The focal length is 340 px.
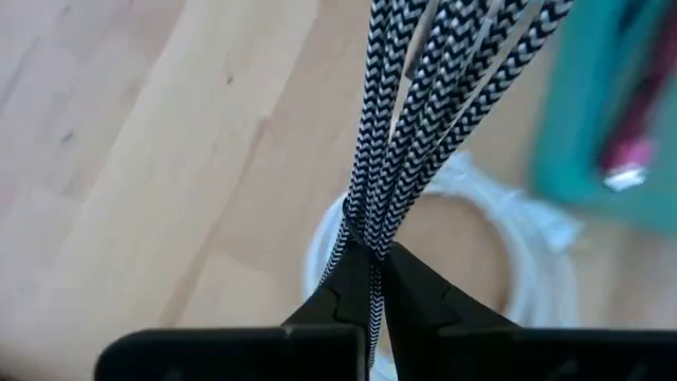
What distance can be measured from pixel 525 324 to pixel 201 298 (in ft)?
0.647

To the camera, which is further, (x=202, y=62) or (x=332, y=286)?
(x=202, y=62)

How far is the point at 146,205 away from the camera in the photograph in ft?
0.745

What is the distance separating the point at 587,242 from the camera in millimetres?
208

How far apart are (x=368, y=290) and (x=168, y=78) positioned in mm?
234

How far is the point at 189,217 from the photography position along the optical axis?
22.4cm

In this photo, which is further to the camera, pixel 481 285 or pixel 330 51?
pixel 330 51

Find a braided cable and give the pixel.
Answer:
(407, 127)

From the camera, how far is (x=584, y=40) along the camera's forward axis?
22.6 centimetres

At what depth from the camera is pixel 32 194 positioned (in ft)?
0.763

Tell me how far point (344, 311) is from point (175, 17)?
268 mm

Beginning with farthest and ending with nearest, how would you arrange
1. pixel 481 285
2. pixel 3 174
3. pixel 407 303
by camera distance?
pixel 3 174
pixel 481 285
pixel 407 303

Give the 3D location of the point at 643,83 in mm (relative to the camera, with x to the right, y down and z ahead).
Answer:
(191, -70, 213)

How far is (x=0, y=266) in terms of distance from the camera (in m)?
0.225

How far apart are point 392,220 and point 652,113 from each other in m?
0.225

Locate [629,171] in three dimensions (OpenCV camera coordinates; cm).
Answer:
(17.1, -1.3, 20.0)

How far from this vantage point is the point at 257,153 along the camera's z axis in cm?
22.9

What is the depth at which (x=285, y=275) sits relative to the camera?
215 millimetres
